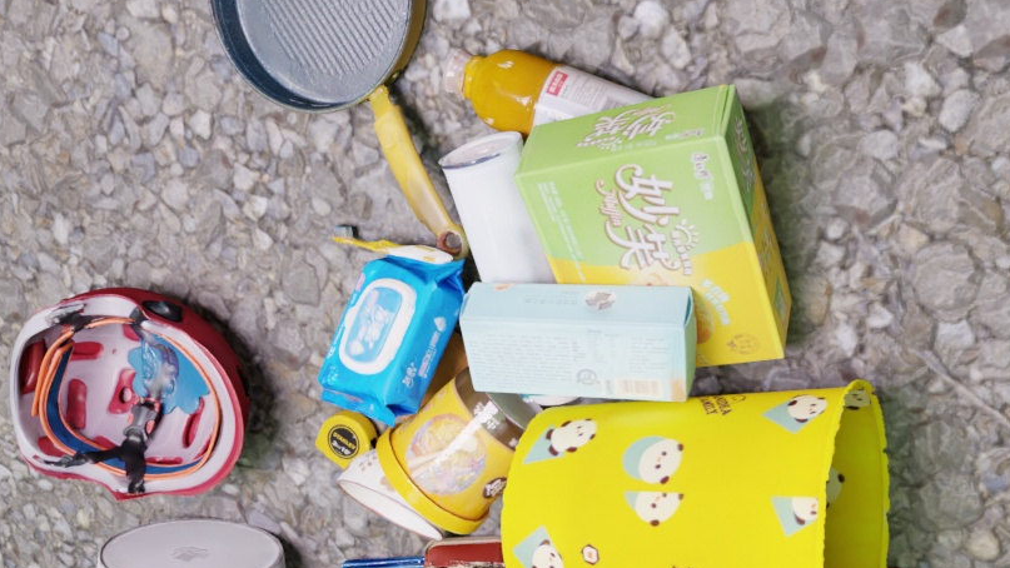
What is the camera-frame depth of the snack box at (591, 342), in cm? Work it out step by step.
Edge pixels: (461, 336), (695, 344)
Physical size across the line of sight ≈ 17.9 cm
Apparent size = √((695 − 461)² + (344 − 336)²) = 234 px
Focal length ≈ 1150 px
Distance = focal length × physical size ÷ apparent size = 1150 × 17.9 ÷ 234 = 88.0 cm
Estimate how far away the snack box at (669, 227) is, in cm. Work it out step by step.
Edge pixels: (650, 99), (708, 366)
Physical size across the line of sight ≈ 20.7 cm
Apparent size = √((708 − 650)² + (366 − 99)²) = 273 px
Distance = focal length × physical size ÷ apparent size = 1150 × 20.7 ÷ 273 = 87.2 cm
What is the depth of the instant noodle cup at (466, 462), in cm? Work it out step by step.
Edge pixels: (518, 395), (435, 526)
Physical size across the line of sight ≈ 13.4 cm
Apparent size = √((518 − 435)² + (526 − 395)²) = 155 px
Distance = focal length × physical size ÷ apparent size = 1150 × 13.4 ÷ 155 = 99.4 cm
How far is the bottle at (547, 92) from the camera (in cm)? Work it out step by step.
Edge pixels: (443, 69), (650, 97)
Physical size across the line of sight ≈ 16.5 cm
Apparent size = √((650 − 443)² + (97 − 69)²) = 209 px
Distance = focal length × physical size ÷ apparent size = 1150 × 16.5 ÷ 209 = 90.8 cm
